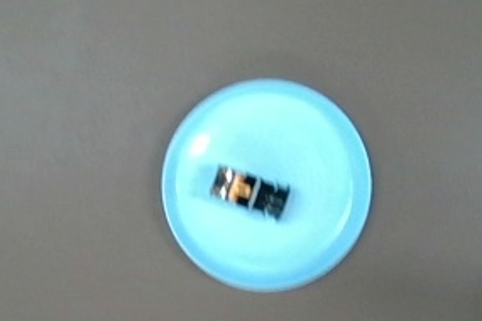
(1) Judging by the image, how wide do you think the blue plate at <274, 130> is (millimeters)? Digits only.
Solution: 187
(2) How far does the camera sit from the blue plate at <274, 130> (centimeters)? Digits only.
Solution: 59.3
